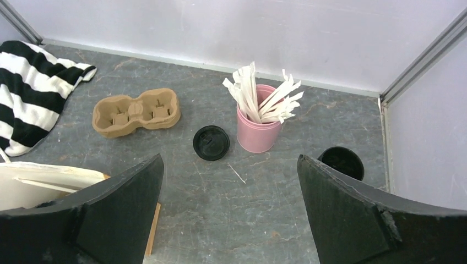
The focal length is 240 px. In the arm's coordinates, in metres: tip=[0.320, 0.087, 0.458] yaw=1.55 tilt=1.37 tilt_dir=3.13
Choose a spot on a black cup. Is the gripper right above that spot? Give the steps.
Black cup: at (339, 158)
Where the gripper would land: (234, 230)
Gap right in the picture ≈ 0.222 m
Gap up in the picture ≈ 0.132 m
Picture right, in the arm's axes = (cos(yaw), sin(yaw)) = (cos(1.55), sin(1.55)) = (0.021, 1.000)
Picture up, in the arm's axes = (-sin(yaw), cos(yaw)) = (-1.000, 0.021)
Move = gap right × picture right + gap up × picture up = 0.222 × (0.021, 1.000) + 0.132 × (-1.000, 0.021) = (-0.127, 0.225) m
Target = tip + move = (0.320, 0.087) + (-0.127, 0.225) = (0.193, 0.312) m
Distance to move = √((-0.127)² + 0.225²) = 0.258 m
Lined up (within 0.02 m)? 0.258 ≥ 0.02, so no
